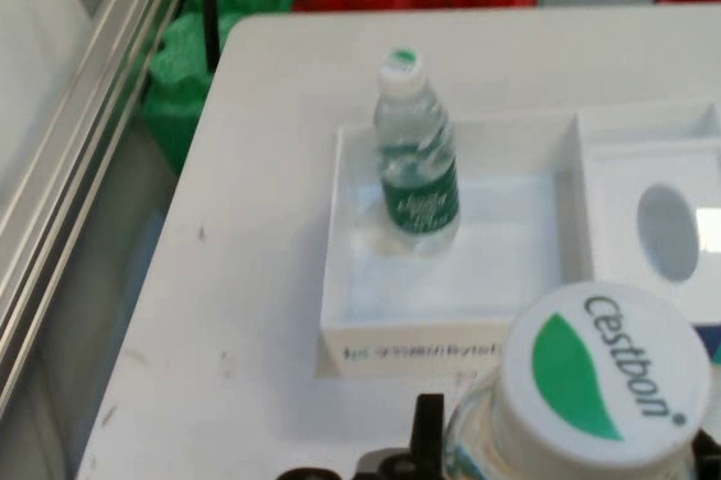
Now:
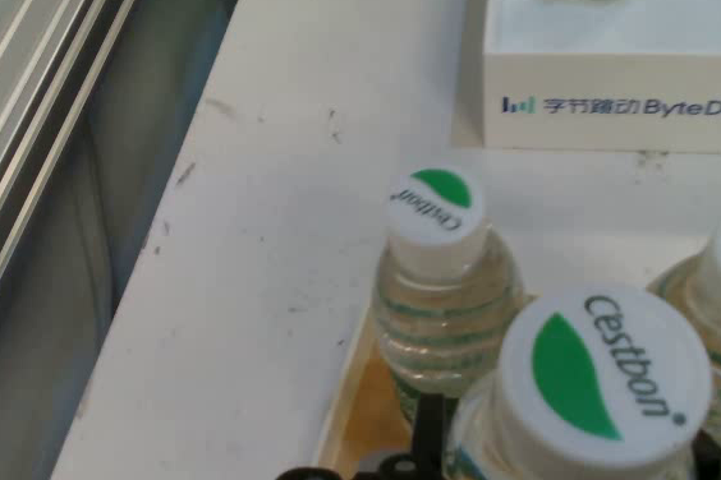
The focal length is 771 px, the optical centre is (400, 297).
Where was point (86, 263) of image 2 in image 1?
[41, 461]
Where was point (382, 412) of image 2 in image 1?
out of view
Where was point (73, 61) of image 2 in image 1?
[20, 319]
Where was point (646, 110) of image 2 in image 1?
[449, 351]
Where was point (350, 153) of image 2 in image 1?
[239, 389]
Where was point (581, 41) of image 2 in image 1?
[411, 286]
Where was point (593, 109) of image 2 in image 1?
[411, 353]
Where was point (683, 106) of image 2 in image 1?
[475, 348]
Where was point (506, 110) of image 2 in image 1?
[349, 357]
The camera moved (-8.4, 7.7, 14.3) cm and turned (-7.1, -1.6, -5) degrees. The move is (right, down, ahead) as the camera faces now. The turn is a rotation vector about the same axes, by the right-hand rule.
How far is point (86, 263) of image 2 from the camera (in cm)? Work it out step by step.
Match in image 1: (41, 461)
Lens distortion: small
Corrected for the turn = (41, 461) rotated by (7.1, 1.6, 5) degrees = (64, 332)
Disparity in y = 332 - 263 = 69 px
Pixels from centre = 332 - 297 = 35 px
Depth = (focal length * move down - pixels from centre * move ahead) / disparity = (771 * 7.7 - 35 * 14.3) / 69 = (5936.7 - 500.5) / 69 = 5436.2 / 69 = 78.8 cm
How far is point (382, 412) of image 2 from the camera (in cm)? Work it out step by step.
Match in image 1: out of view, so can't triangulate
Depth by eye ≈ 40.7 cm
